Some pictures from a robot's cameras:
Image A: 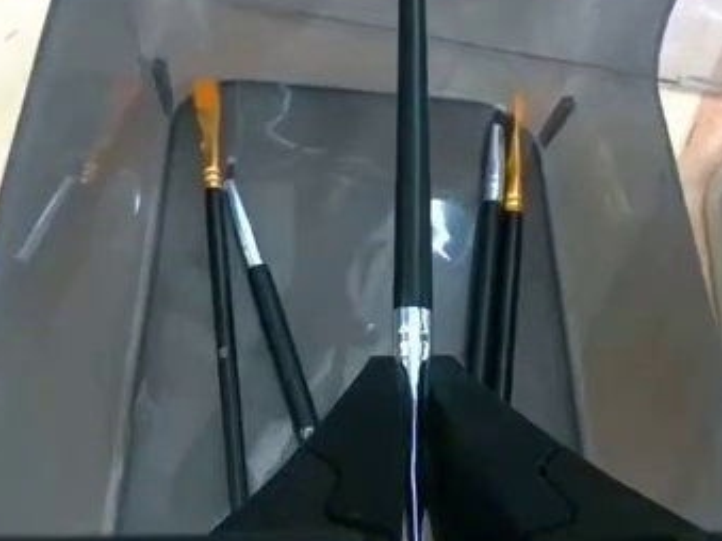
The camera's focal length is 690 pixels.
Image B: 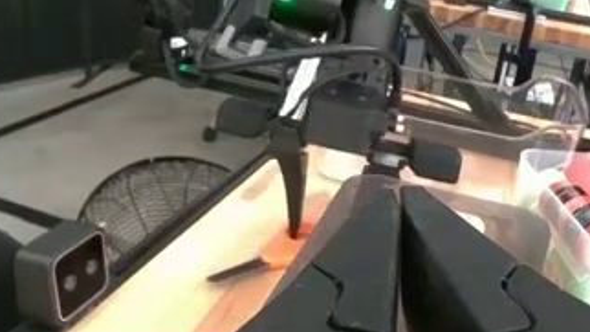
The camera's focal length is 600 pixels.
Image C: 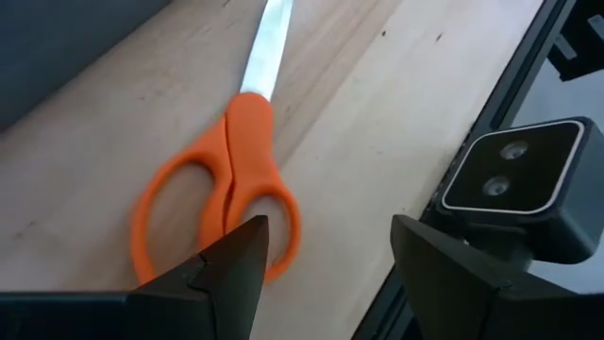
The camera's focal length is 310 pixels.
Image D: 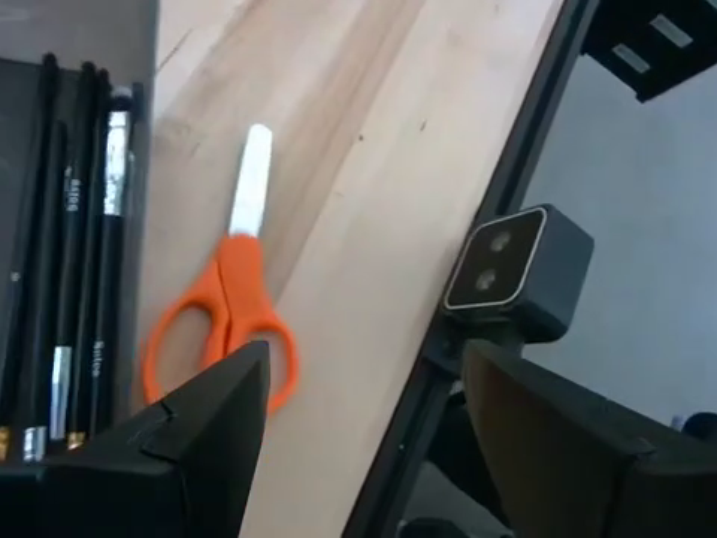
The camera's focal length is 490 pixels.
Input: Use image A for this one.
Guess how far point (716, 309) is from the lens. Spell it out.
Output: Twenty-one centimetres.
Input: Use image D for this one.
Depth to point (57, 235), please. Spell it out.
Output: Sixteen centimetres.
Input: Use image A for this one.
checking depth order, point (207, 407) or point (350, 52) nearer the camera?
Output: Point (207, 407).
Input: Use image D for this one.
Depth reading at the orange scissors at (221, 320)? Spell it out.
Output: Eighteen centimetres.
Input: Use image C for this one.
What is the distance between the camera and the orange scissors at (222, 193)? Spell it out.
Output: Eleven centimetres.
